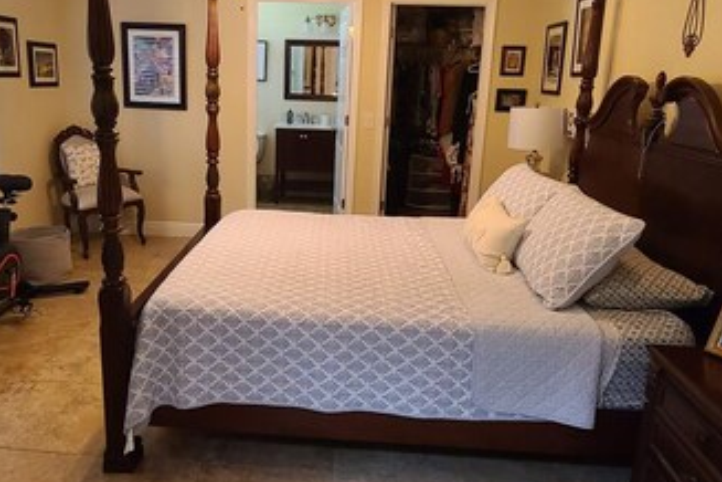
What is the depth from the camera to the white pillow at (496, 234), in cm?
244.7
